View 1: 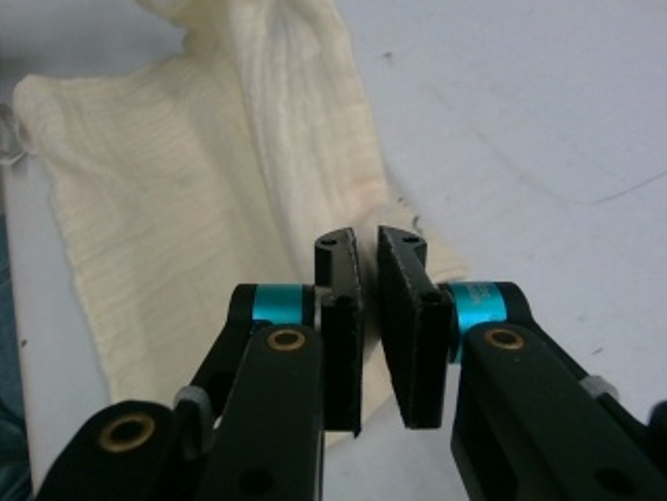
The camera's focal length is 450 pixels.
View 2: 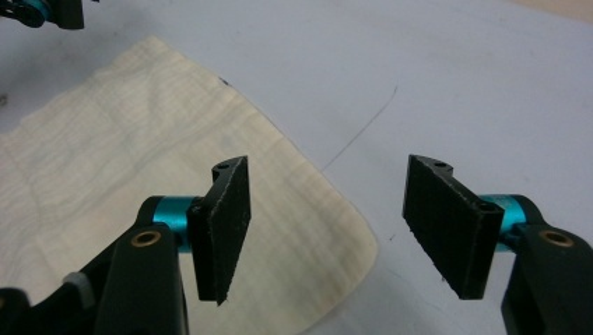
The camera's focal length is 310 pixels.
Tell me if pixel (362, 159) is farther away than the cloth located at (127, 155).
no

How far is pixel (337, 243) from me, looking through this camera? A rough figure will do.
~16 centimetres

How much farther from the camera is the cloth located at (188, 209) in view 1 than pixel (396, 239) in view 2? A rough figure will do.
10 centimetres

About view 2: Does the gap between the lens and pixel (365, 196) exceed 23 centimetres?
no

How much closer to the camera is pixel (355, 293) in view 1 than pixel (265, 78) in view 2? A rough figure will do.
15 centimetres

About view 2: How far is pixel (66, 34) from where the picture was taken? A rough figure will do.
~33 centimetres

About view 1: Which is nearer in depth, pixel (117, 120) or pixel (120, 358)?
pixel (120, 358)

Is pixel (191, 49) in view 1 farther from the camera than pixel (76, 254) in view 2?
yes

